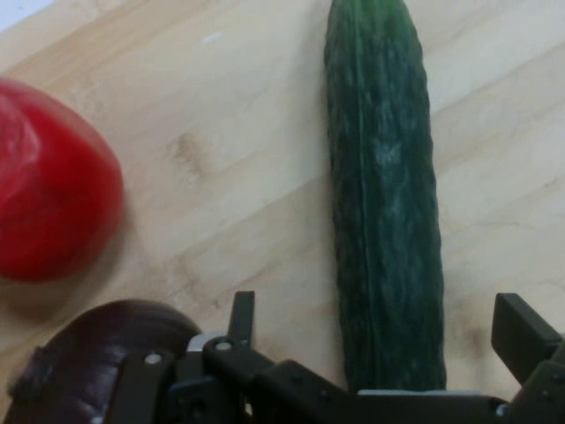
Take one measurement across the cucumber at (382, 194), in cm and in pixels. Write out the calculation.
Real span ≈ 3.8 cm
Opposite edges: (333, 198), (436, 191)
Span in the image = sqrt((436 - 333)^2 + (198 - 191)^2) = 103 px
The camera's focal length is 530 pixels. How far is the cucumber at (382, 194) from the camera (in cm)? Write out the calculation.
Distance from the camera = focal length * real span / span in the image = 530 * 3.8 / 103 = 19.6 cm
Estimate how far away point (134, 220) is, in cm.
23.5
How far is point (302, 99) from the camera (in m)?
0.24
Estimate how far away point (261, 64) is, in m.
0.24
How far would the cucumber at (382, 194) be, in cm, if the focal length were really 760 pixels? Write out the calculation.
Distance from the camera = focal length * real span / span in the image = 760 * 3.8 / 103 = 28.0 cm
